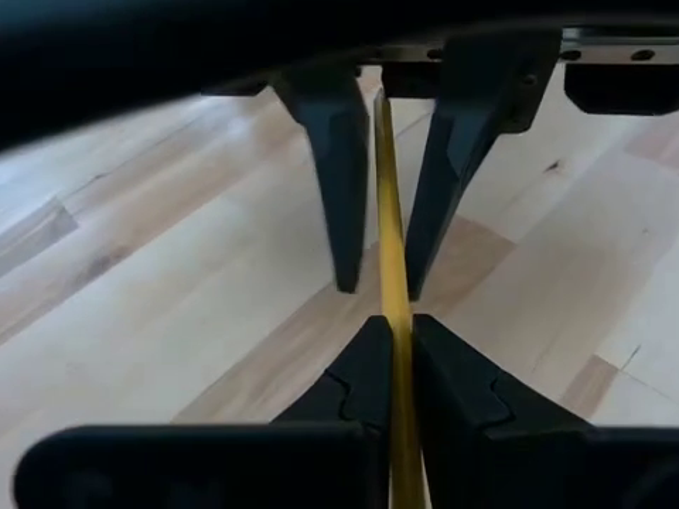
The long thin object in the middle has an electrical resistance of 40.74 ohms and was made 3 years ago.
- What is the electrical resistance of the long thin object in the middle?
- 40.74 ohms
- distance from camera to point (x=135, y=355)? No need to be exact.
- Approximately 18cm.
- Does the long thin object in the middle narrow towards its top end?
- Yes, it does
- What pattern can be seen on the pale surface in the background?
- Wood grain in planks
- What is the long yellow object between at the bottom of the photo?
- Two black gripper jaws
